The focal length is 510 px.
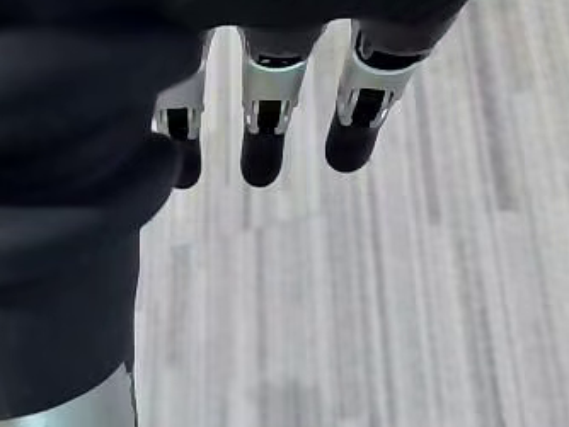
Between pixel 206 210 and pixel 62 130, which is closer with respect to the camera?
pixel 62 130

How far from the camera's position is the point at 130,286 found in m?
0.073

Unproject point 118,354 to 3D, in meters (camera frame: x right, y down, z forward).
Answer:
(-0.024, 0.020, 0.072)

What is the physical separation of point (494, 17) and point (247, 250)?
1.390 ft

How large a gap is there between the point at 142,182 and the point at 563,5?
785mm

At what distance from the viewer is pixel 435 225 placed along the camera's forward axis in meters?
0.674

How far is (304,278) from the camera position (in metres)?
0.708

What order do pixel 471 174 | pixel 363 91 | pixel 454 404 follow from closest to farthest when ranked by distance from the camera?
pixel 363 91, pixel 454 404, pixel 471 174

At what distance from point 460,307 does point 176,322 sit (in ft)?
1.275

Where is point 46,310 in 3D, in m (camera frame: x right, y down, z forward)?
(-0.028, 0.011, 0.057)

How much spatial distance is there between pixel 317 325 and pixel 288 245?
0.407 feet

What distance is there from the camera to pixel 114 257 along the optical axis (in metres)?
0.063

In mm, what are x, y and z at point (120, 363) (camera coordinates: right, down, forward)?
(-24, 22, 73)

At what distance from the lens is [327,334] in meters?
0.664

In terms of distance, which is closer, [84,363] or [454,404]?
[84,363]

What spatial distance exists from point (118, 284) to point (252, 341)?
25.80 inches

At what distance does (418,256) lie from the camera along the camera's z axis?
0.665 metres

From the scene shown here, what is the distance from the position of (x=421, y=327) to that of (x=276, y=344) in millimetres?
179

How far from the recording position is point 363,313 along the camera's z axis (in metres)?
0.659

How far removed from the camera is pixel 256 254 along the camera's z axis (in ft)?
2.479

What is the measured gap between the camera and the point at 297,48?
0.393 ft

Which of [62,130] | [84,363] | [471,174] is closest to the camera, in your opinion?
[62,130]
